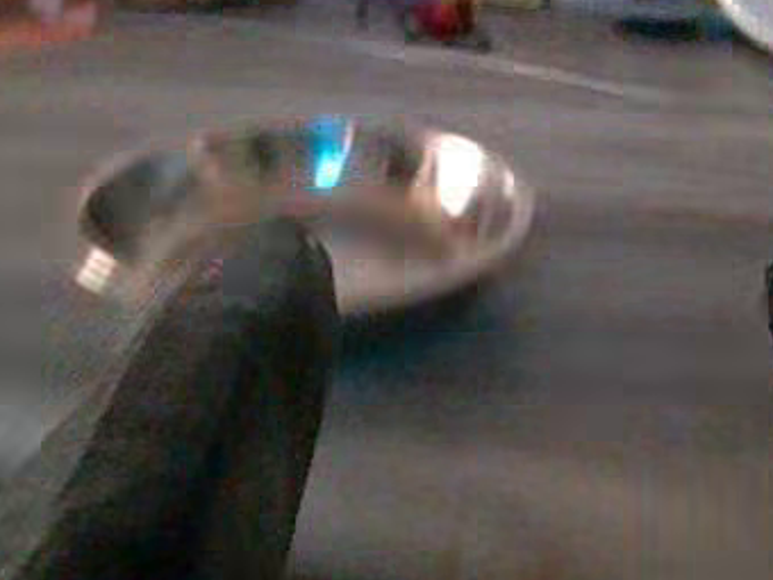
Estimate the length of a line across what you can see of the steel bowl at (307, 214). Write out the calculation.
Real size ≈ 13.2 cm
Edge pixels: (82, 198), (528, 231)
Size in pixels = √((528 − 82)² + (231 − 198)²) = 447 px
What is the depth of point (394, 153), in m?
0.31
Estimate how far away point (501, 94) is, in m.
0.47
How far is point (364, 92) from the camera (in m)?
0.46
